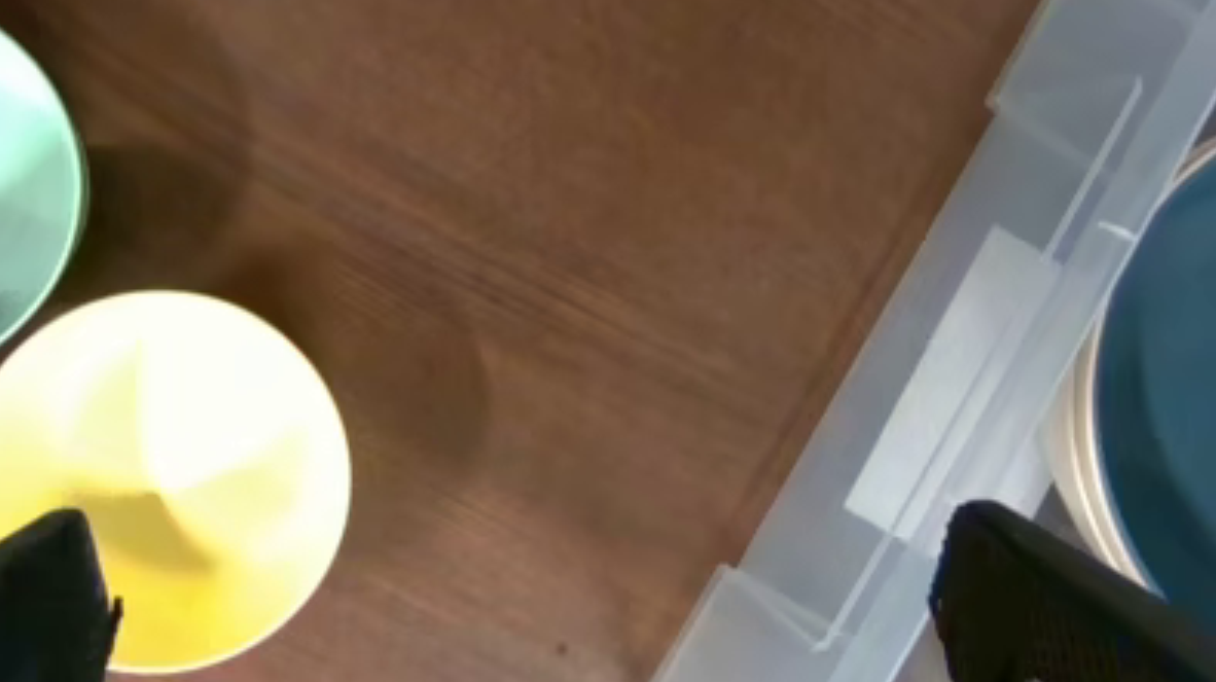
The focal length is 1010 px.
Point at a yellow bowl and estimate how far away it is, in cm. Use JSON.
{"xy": [155, 418], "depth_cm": 35.6}
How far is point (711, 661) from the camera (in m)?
0.35
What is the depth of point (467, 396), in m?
0.37
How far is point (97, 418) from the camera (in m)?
0.35
